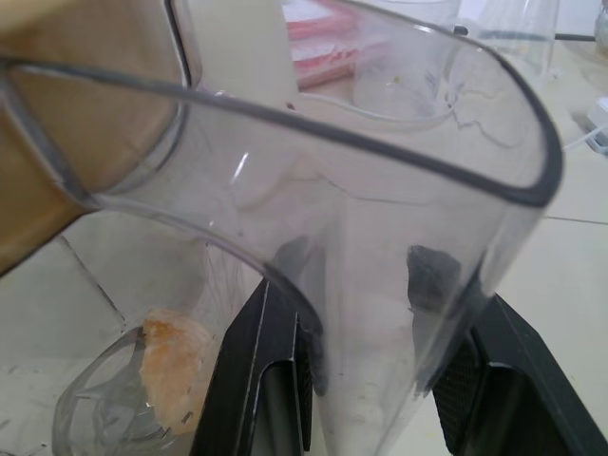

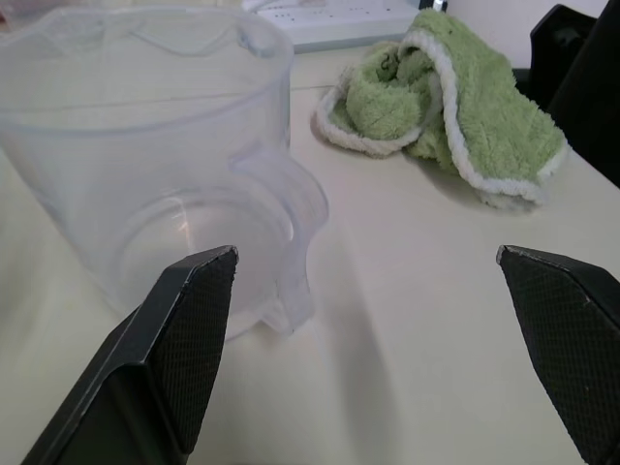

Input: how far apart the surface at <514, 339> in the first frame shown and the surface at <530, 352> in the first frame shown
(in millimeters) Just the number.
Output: 3
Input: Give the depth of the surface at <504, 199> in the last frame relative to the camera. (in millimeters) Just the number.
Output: 242
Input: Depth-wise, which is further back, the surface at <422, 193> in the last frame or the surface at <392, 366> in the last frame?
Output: surface at <422, 193> in the last frame
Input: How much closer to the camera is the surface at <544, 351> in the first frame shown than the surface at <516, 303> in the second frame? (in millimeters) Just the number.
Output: 27
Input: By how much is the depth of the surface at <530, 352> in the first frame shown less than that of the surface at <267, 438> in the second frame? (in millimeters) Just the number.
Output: 72
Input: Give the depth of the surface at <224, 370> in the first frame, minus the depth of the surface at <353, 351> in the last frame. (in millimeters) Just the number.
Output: -105
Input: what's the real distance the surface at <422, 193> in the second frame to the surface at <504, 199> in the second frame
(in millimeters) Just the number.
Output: 52
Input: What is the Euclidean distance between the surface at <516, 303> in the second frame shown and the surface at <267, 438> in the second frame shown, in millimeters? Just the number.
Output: 97
